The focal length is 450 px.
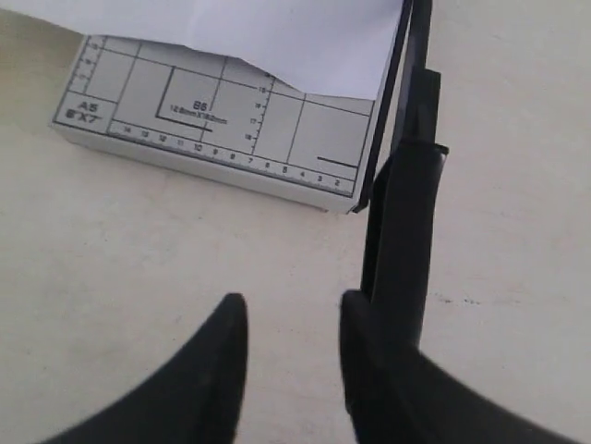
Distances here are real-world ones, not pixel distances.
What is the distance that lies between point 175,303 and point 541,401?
22.0 cm

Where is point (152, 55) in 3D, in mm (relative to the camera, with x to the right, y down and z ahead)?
(-82, -84, 264)

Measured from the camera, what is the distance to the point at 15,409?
25.2cm

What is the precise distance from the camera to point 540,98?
1.013ft

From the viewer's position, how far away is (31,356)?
25.8cm

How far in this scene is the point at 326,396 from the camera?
0.261 m

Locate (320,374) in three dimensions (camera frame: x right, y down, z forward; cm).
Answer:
(1.5, 9.9, 26.3)

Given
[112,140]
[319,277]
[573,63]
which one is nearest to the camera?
[112,140]

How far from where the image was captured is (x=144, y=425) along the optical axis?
6.3 centimetres

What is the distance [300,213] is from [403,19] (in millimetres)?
132

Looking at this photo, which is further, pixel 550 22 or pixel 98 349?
pixel 550 22

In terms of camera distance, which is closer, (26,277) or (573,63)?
(26,277)

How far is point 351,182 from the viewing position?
251 millimetres

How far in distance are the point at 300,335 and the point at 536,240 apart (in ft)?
0.519

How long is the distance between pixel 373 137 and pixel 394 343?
0.600 feet

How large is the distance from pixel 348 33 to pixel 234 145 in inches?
3.82

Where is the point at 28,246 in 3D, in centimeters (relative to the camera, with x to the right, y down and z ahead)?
(-15.8, 2.6, 27.3)

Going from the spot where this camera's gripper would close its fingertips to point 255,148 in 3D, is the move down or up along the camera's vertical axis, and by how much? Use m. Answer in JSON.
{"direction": "up", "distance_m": 0.062}

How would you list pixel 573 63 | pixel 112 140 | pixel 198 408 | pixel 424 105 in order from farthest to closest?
pixel 573 63 → pixel 112 140 → pixel 424 105 → pixel 198 408

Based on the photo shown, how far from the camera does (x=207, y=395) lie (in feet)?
0.236

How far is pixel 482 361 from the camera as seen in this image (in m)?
0.269

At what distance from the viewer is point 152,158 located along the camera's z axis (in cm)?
26.7

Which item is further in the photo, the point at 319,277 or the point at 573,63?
the point at 573,63

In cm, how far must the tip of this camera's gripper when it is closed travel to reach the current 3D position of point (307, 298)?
15.5

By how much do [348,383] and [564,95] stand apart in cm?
28.8

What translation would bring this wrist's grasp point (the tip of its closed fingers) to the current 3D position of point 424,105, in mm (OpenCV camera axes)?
(54, -72, 69)

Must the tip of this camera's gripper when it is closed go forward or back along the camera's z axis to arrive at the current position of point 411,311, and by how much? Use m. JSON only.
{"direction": "forward", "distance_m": 0.029}
